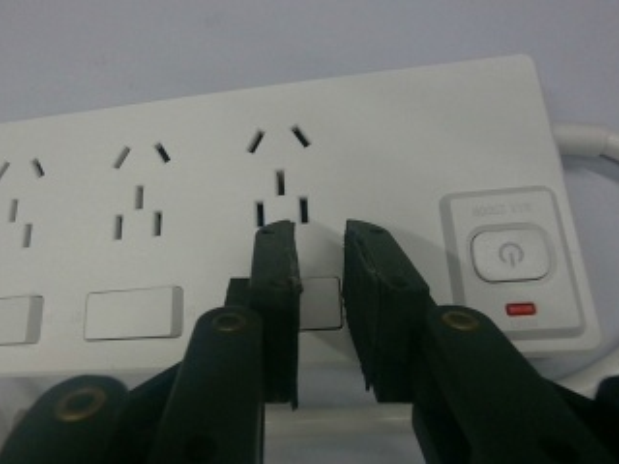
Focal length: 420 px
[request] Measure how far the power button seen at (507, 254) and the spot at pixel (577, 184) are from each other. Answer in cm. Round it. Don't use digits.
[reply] Five centimetres.
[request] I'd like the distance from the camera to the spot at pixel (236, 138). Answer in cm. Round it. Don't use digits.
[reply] Thirteen centimetres.
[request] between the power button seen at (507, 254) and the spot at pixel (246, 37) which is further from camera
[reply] The spot at pixel (246, 37).
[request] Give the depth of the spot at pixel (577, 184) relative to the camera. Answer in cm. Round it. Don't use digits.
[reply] Fourteen centimetres.
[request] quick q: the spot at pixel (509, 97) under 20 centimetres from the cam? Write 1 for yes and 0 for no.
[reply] 1
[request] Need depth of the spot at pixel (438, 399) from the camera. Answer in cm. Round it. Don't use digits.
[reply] Six centimetres.
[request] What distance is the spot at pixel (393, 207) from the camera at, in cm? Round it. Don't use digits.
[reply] Twelve centimetres.
